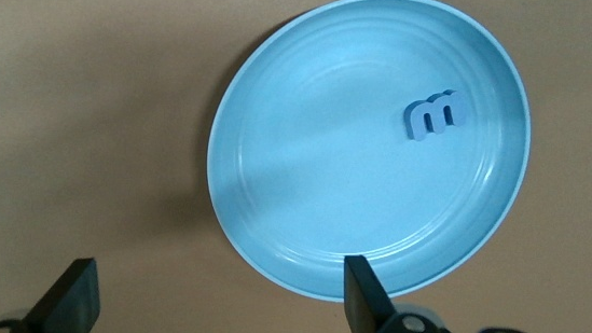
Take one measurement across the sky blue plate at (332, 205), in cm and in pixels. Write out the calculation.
Real size ≈ 19.5 cm
Opposite edges: (207, 160), (530, 133)
Apparent size = √((530 - 207)² + (160 - 133)²) = 324 px
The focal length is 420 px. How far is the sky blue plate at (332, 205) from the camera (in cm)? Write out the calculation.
Distance from the camera = focal length × real size / apparent size = 420 × 19.5 / 324 = 25.3 cm
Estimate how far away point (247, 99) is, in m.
0.247
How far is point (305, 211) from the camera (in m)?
0.275
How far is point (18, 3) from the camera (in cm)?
23.3
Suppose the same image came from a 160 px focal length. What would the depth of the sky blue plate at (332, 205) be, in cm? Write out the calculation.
Distance from the camera = focal length × real size / apparent size = 160 × 19.5 / 324 = 9.6 cm
